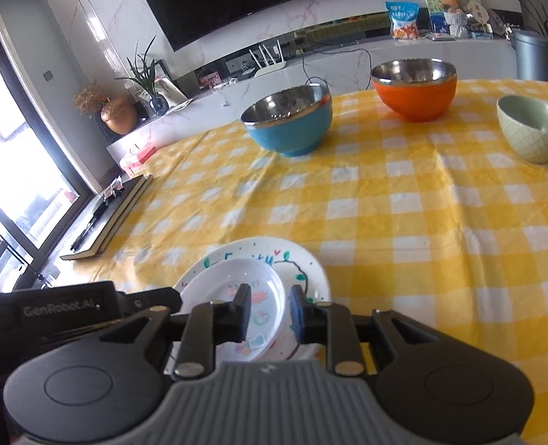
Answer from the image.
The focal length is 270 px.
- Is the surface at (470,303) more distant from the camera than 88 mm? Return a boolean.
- true
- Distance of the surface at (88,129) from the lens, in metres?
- The camera sees the surface at (88,129) at a depth of 1.980 m.
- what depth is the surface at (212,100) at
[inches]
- From where the picture was taken, the surface at (212,100) is about 62.2 in away.
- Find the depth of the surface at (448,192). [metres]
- The distance between the lens and the surface at (448,192) is 0.216 m.
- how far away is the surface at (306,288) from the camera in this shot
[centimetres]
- Relative to the camera, the surface at (306,288) sits at a depth of 18.8 cm.
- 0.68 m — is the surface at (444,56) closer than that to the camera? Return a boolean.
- false
